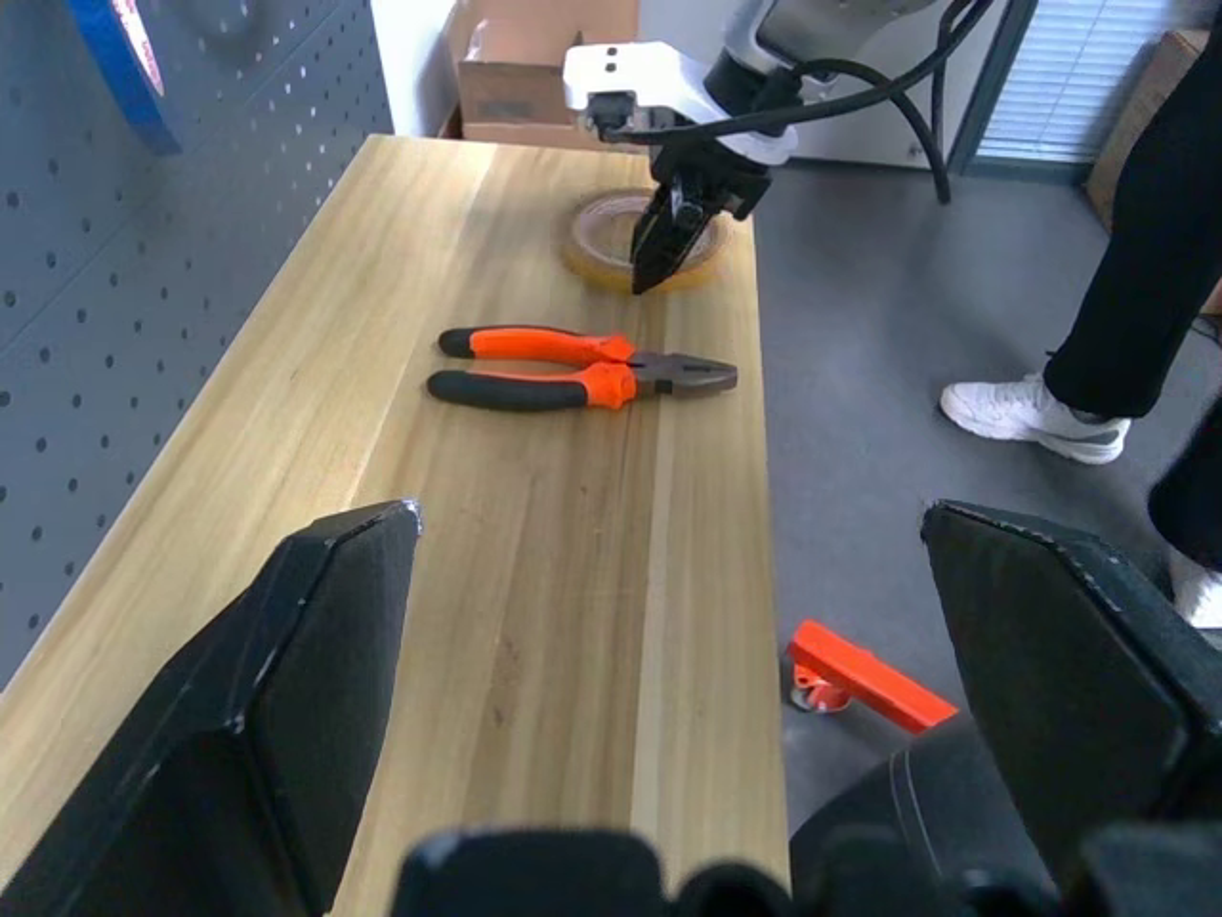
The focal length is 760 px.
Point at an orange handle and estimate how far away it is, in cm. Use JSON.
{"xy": [493, 342], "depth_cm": 40.0}
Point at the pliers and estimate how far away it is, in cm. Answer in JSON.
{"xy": [617, 373], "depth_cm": 38.2}
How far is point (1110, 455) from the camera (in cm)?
121.2
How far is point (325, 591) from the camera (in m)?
0.072
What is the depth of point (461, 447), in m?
0.366
